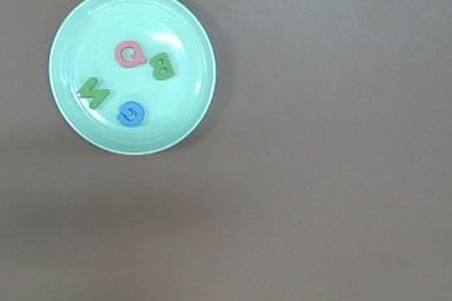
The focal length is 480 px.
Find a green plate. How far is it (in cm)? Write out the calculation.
Pixel: (131, 71)
Opposite edges: (50, 70), (214, 70)
Size in the image = 214 − 50 = 164 px
True size ≈ 19.7 cm
Distance from the camera = focal length × true size ÷ size in the image = 480 × 19.7 ÷ 164 = 57.7 cm
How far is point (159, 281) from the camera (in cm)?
64.0
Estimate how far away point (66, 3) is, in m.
0.58
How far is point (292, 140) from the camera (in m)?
0.61
